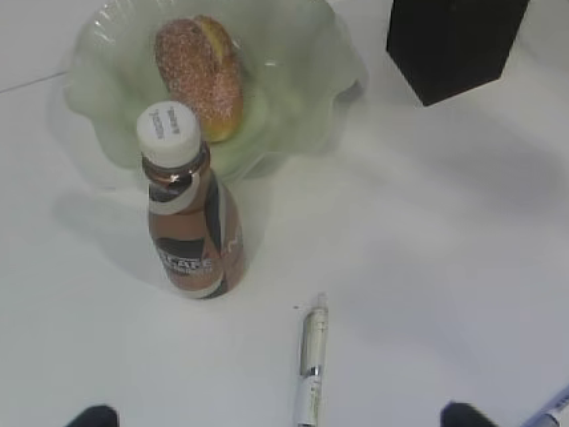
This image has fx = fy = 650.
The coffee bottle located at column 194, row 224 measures 4.6 cm across.
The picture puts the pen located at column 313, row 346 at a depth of 44.0 cm.
